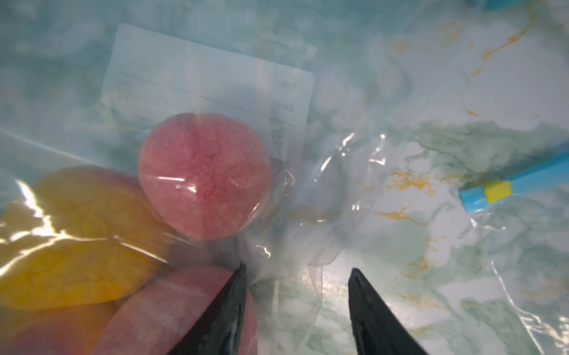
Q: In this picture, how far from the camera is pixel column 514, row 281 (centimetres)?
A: roughly 13.1 cm
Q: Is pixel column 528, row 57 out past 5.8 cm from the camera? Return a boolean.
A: true
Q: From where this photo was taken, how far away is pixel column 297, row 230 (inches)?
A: roughly 5.4 in
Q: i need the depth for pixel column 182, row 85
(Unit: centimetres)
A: roughly 13.4 cm
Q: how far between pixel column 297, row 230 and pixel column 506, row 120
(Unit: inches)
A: roughly 5.9 in
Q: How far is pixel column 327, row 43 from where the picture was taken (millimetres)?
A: roughly 130 mm
